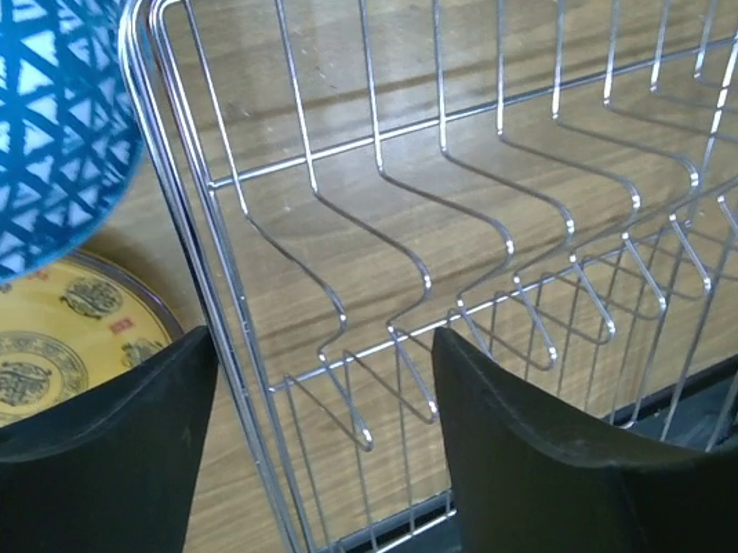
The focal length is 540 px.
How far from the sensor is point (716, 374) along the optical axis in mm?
484

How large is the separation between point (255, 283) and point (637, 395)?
349mm

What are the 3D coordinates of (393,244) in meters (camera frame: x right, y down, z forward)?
(0.013, -0.017, 0.283)

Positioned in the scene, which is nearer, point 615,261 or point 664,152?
point 664,152

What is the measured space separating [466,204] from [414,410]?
0.14 meters

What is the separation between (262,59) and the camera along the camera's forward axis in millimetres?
219

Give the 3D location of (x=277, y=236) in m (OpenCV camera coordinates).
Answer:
(-0.044, -0.019, 0.259)

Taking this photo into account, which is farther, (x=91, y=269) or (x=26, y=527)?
(x=91, y=269)

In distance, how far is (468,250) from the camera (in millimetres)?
309

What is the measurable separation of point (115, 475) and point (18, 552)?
0.071ft

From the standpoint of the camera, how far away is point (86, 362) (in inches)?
9.60

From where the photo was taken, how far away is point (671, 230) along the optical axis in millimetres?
372

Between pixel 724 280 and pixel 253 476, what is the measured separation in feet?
1.24

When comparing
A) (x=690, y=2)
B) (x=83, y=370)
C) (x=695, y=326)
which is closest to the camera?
(x=83, y=370)

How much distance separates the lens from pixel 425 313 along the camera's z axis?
0.32m

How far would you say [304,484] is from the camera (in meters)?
0.35

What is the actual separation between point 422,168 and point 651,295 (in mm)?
229

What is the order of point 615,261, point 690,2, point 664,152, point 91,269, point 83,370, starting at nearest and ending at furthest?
point 91,269, point 83,370, point 690,2, point 664,152, point 615,261

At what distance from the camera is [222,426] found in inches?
11.73

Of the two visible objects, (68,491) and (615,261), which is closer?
(68,491)

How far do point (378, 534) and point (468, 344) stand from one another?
1.059ft

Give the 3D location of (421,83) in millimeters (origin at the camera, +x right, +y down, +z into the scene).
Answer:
(24, -90, 251)

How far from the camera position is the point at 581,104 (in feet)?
0.96
